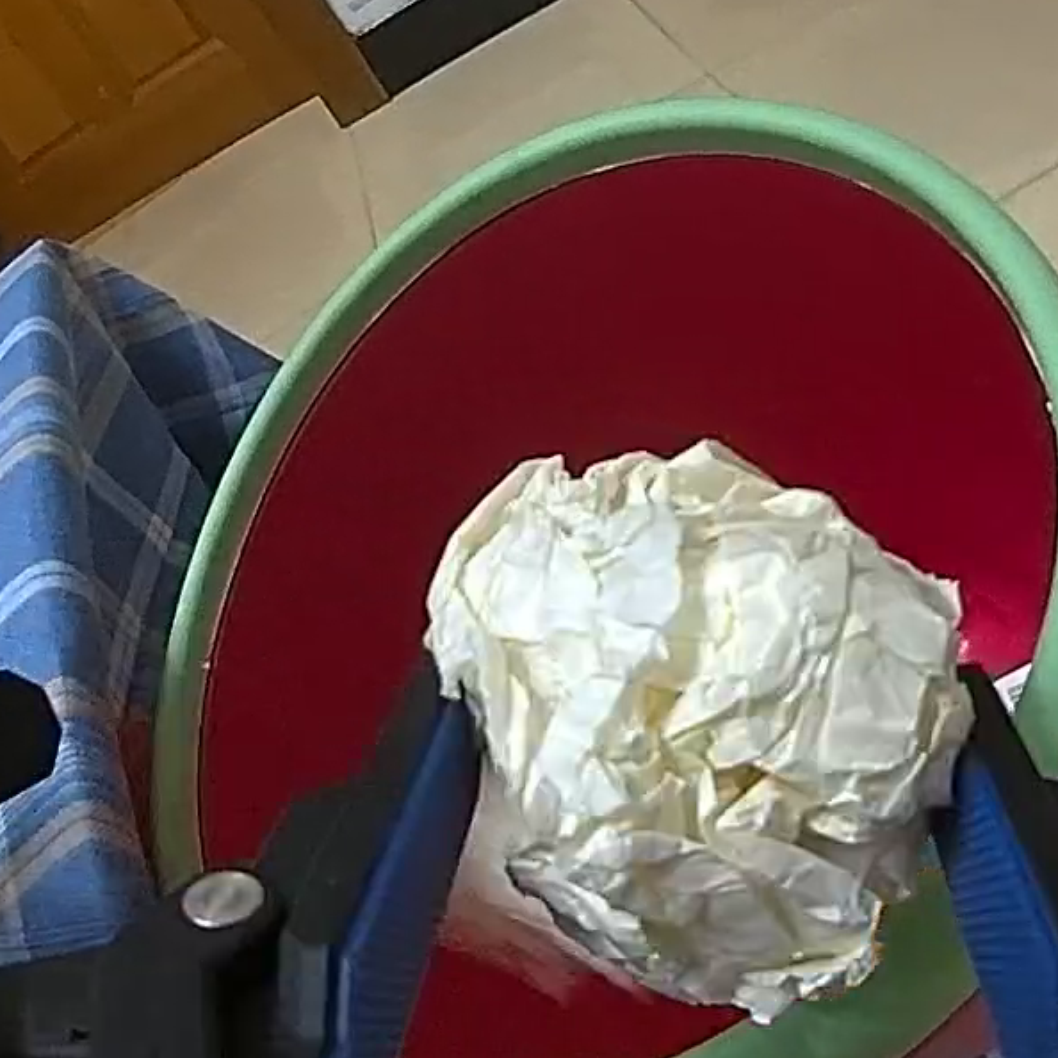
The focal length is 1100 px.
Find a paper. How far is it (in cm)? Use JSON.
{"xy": [713, 691], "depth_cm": 9.3}
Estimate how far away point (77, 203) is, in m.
1.876
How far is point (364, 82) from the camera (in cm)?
168.5
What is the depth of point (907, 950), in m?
0.136
